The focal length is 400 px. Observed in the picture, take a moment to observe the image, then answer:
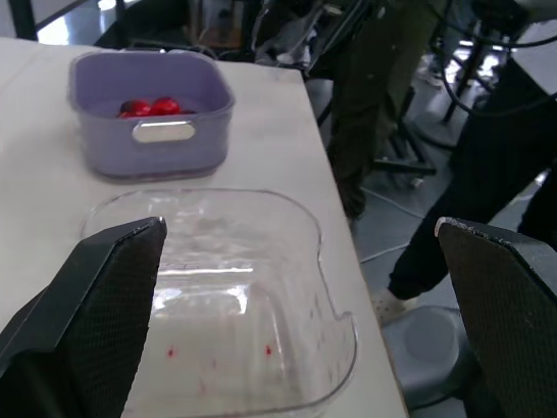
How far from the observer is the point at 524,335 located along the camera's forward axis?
0.070 meters

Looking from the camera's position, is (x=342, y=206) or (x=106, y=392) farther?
(x=342, y=206)

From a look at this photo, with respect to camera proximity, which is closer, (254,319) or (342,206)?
(254,319)

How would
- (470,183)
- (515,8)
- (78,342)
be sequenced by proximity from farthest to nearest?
(470,183), (515,8), (78,342)

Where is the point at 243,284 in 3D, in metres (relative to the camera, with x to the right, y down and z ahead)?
(-0.027, 0.058, 0.311)

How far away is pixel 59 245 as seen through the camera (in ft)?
1.007

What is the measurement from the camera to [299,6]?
16.37 inches

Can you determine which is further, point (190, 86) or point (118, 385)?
point (190, 86)

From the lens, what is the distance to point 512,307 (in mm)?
73

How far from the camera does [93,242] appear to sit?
2.98 inches

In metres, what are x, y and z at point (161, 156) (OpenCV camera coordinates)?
(-0.107, -0.048, 0.364)

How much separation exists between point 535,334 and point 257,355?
0.731 ft

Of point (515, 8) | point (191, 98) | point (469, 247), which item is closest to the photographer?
point (469, 247)

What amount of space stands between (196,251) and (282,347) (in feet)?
0.333

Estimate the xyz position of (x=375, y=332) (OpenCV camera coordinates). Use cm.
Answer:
(7.2, 9.1, 30.1)

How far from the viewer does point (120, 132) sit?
33.3cm

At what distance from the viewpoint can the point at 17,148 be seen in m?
0.393

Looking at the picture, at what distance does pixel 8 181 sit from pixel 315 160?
31.2 cm

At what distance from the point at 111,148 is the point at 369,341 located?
10.32 inches

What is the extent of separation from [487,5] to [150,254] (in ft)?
1.393

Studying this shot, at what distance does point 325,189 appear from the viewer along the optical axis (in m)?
0.430

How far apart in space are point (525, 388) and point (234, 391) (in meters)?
0.208

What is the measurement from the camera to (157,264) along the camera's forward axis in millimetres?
93
